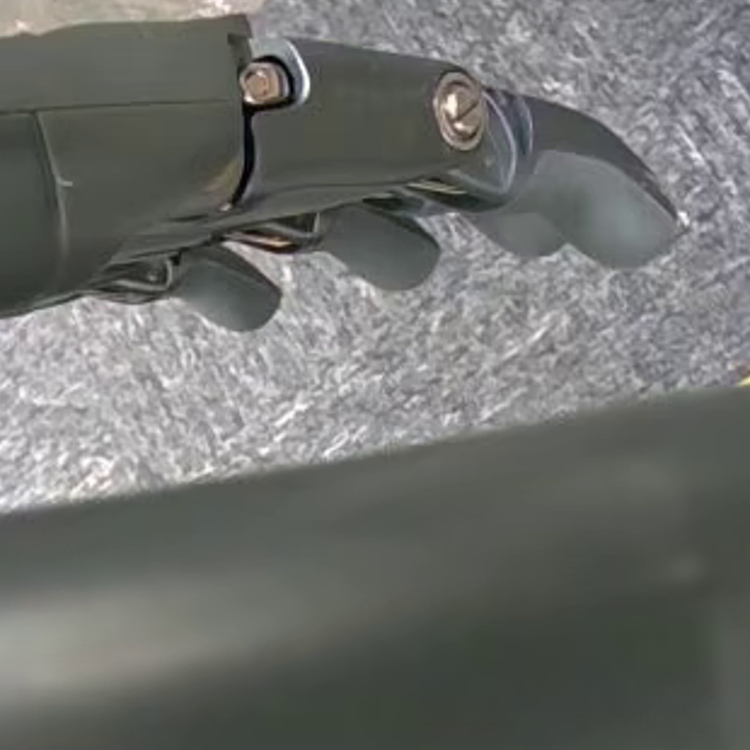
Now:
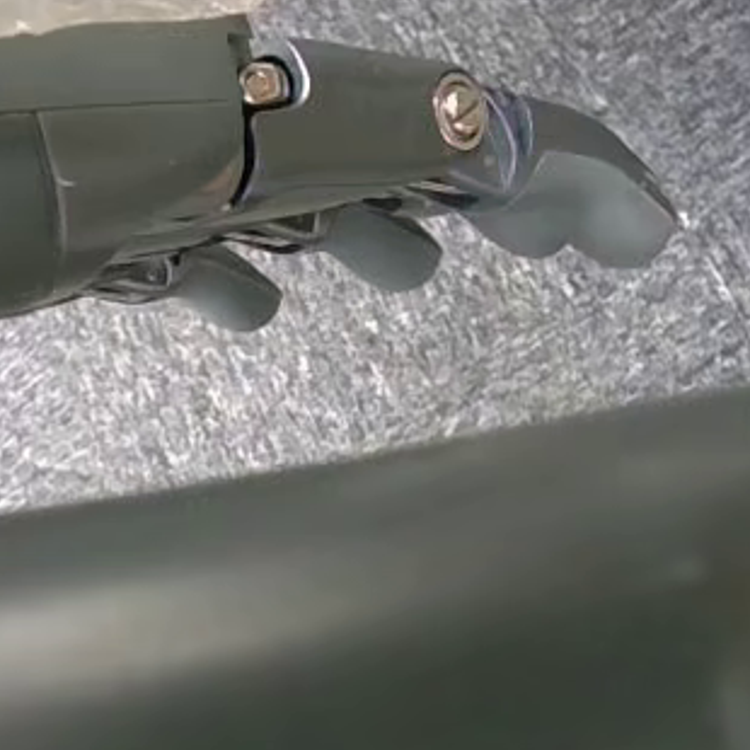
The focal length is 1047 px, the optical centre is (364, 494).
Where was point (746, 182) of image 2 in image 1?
[711, 45]
